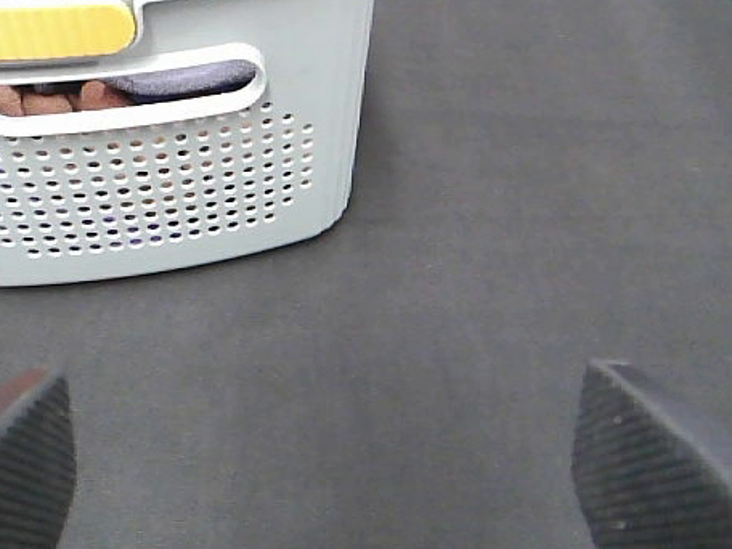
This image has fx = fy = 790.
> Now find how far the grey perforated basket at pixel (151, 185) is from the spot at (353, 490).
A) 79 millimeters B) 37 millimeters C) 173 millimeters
C
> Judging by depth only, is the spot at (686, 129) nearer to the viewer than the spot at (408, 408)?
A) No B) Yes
A
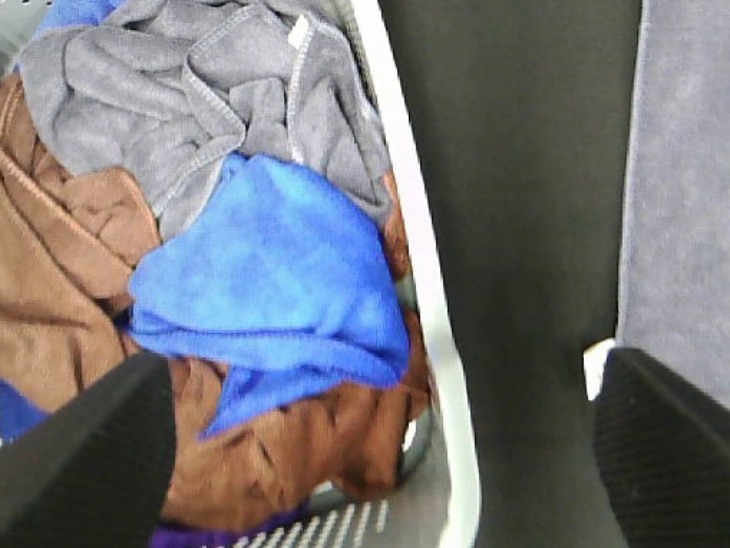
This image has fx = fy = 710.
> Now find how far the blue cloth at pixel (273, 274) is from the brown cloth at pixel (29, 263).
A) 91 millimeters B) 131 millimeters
B
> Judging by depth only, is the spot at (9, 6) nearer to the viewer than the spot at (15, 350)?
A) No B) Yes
A
